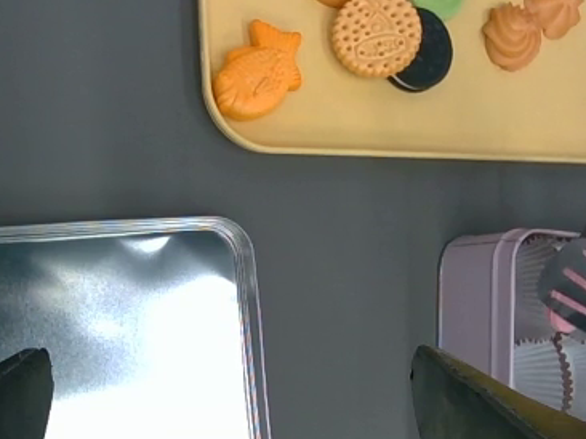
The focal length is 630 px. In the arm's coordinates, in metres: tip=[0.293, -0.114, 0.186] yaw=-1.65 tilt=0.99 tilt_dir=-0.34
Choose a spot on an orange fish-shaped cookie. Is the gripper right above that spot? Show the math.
Orange fish-shaped cookie: pixel (258, 72)
Going straight down, the gripper lands at: (108, 344)
Offset right in the picture ≈ 0.070 m
Offset up in the picture ≈ 0.137 m
Picture right, in the arm's axes = (cos(yaw), sin(yaw)) = (cos(-1.65), sin(-1.65)) = (-0.079, -0.997)
Picture up, in the arm's axes = (-sin(yaw), cos(yaw)) = (0.997, -0.079)
Move = offset right × picture right + offset up × picture up = 0.070 × (-0.079, -0.997) + 0.137 × (0.997, -0.079) = (0.131, -0.081) m
New position = tip + move = (0.293, -0.114) + (0.131, -0.081) = (0.424, -0.195) m
Distance to move = √(0.131² + (-0.081)²) = 0.154 m
Lined up (within 0.02 m)? 0.154 ≥ 0.02, so no
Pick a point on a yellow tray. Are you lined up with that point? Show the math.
Yellow tray: pixel (564, 109)
Going straight down, the gripper lands at: (108, 344)
Offset right in the picture ≈ 0.300 m
Offset up in the picture ≈ 0.152 m
Picture right, in the arm's axes = (cos(yaw), sin(yaw)) = (cos(-1.65), sin(-1.65)) = (-0.079, -0.997)
Picture up, in the arm's axes = (-sin(yaw), cos(yaw)) = (0.997, -0.079)
Move = offset right × picture right + offset up × picture up = 0.300 × (-0.079, -0.997) + 0.152 × (0.997, -0.079) = (0.128, -0.311) m
New position = tip + move = (0.293, -0.114) + (0.128, -0.311) = (0.421, -0.425) m
Distance to move = √(0.128² + (-0.311)²) = 0.336 m
Lined up (within 0.02 m)? 0.336 ≥ 0.02, so no
